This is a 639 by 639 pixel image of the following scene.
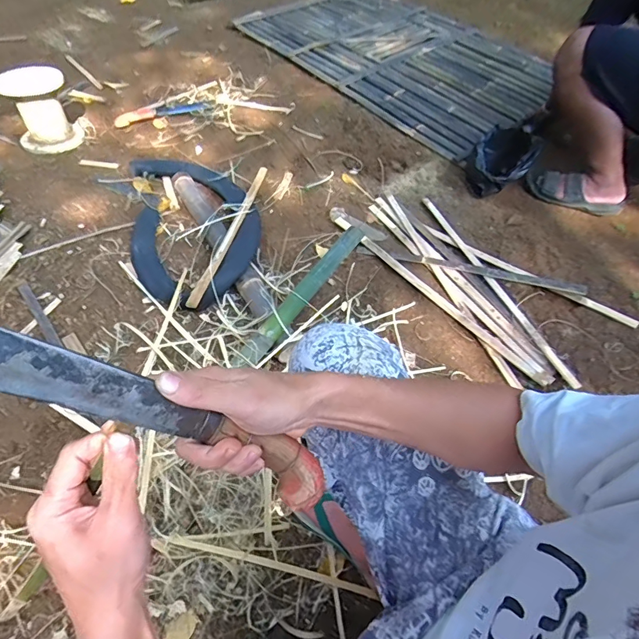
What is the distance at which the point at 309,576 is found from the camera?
72.6cm

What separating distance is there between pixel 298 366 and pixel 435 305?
0.706 m

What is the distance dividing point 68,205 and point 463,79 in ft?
5.322

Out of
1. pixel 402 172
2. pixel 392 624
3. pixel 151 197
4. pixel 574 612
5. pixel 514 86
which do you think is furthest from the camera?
pixel 514 86

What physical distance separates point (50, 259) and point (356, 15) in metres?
2.146

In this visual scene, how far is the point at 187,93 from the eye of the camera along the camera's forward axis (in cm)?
171.5

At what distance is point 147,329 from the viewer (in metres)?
1.017

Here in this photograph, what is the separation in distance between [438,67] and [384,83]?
300 millimetres

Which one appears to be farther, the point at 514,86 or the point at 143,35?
the point at 143,35

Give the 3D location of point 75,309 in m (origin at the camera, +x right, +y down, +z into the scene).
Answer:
(-0.575, -0.024, 1.009)

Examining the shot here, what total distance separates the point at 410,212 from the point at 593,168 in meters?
0.552

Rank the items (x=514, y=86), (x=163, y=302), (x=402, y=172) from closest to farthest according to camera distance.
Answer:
(x=163, y=302) < (x=402, y=172) < (x=514, y=86)

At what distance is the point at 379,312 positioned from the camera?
1.080 meters

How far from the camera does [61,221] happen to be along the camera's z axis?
119.0 centimetres

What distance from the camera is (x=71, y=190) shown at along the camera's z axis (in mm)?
1294

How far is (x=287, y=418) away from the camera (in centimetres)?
31.8

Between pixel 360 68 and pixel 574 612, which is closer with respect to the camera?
pixel 574 612

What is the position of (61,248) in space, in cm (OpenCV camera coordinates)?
(-65.7, -18.2, 109.4)

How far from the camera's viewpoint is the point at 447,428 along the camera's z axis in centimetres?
38.8

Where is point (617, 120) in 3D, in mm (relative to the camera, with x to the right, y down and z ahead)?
(775, -517, 1114)

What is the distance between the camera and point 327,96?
174.3 centimetres

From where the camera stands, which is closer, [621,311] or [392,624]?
[392,624]

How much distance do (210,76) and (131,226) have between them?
98.0 centimetres
